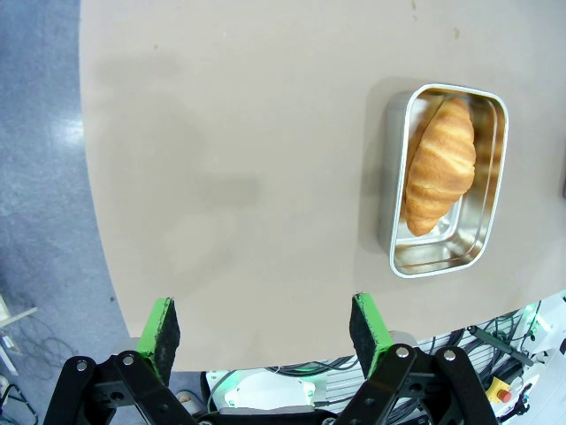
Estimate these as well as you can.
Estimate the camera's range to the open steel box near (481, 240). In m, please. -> 0.313 meters
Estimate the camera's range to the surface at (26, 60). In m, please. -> 0.857 meters
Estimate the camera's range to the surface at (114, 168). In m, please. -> 0.273 meters
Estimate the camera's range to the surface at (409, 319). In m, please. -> 0.403 meters
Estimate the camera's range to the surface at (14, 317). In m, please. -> 1.202 meters
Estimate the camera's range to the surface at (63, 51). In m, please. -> 0.884 meters
